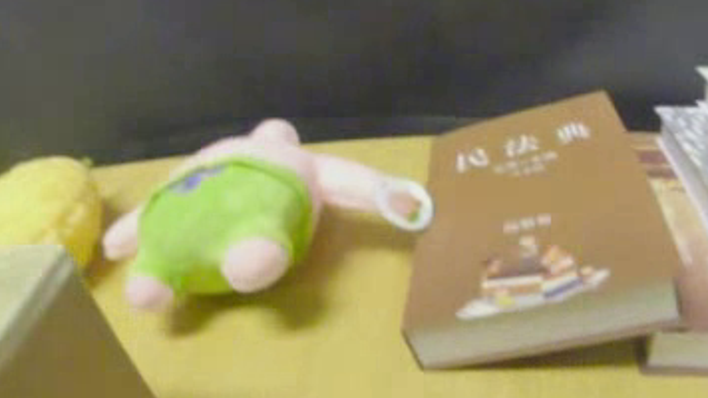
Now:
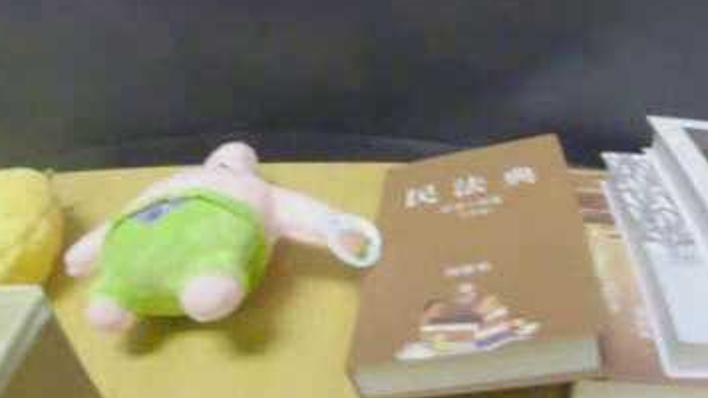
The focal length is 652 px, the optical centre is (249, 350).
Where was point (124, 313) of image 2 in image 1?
[164, 289]
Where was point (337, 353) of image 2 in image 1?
[392, 321]
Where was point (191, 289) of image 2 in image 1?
[233, 257]
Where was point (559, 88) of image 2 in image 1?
[597, 55]
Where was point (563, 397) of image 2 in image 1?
[639, 354]
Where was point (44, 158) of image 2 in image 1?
[82, 149]
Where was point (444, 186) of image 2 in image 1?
[495, 147]
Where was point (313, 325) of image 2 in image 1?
[365, 295]
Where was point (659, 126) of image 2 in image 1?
out of view
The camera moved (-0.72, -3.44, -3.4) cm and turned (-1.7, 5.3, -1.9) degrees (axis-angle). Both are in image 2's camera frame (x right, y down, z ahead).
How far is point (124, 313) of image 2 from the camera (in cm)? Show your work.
In image 1: (164, 289)
Lens distortion: too large to triangulate
Depth by eye: about 48.3 cm
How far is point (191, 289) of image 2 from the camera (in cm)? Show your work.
In image 1: (233, 257)
Lens distortion: too large to triangulate
Depth by eye: about 43.9 cm
